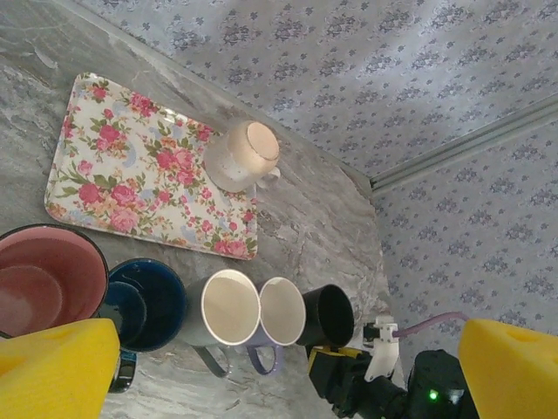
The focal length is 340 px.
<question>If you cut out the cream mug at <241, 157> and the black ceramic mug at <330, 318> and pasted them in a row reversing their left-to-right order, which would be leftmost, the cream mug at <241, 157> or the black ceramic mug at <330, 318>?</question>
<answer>the black ceramic mug</answer>
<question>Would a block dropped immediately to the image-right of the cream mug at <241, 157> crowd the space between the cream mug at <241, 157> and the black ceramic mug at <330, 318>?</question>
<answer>yes</answer>
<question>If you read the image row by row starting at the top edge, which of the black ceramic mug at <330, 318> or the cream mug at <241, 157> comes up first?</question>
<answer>the cream mug</answer>
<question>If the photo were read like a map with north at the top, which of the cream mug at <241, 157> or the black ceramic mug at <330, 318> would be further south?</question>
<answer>the black ceramic mug</answer>
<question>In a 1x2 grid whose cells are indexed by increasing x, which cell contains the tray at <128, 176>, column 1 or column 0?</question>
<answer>column 0</answer>
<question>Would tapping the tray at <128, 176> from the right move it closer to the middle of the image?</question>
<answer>no</answer>
